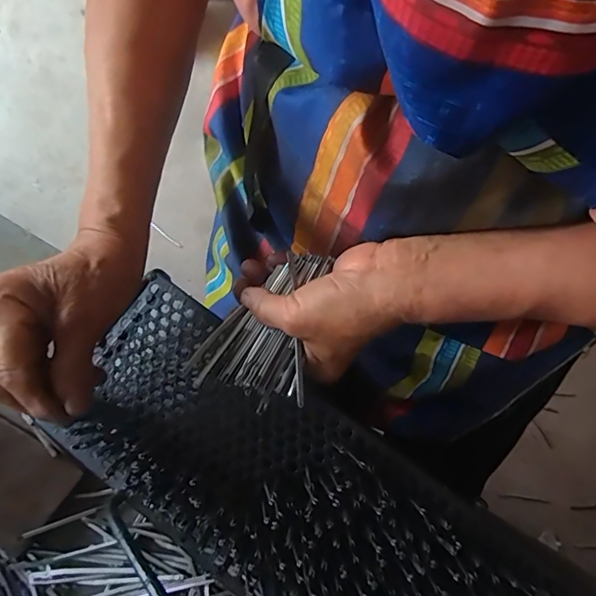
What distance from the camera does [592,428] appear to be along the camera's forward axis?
3.025 feet

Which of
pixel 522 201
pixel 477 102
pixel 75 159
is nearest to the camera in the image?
pixel 477 102

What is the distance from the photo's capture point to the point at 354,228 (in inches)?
12.79

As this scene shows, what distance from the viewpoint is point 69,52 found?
3.555 ft

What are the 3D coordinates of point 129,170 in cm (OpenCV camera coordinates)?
(-10.9, -8.2, 30.2)

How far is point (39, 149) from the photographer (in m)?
1.05

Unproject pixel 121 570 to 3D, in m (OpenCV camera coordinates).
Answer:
(-0.151, 0.232, 0.398)

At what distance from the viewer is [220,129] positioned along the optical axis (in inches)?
16.92

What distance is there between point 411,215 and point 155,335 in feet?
0.72

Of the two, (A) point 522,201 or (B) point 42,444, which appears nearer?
(A) point 522,201

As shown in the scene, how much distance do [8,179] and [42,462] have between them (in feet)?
2.84

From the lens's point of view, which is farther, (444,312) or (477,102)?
(444,312)

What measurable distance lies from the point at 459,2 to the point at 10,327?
0.25 meters

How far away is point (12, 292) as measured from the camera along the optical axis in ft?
0.82

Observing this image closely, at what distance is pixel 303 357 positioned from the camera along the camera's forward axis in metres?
0.31

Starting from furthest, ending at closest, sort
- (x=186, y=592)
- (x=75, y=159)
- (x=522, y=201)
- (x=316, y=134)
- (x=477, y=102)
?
(x=75, y=159), (x=186, y=592), (x=316, y=134), (x=522, y=201), (x=477, y=102)

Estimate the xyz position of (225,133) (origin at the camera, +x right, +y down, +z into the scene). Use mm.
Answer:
(-66, -151, 428)

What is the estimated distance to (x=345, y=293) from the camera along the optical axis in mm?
277

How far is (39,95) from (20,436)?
95.0cm

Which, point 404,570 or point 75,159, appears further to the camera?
point 75,159

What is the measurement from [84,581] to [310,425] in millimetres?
247

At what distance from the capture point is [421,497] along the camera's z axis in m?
0.33

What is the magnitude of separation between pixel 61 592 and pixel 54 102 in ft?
3.39
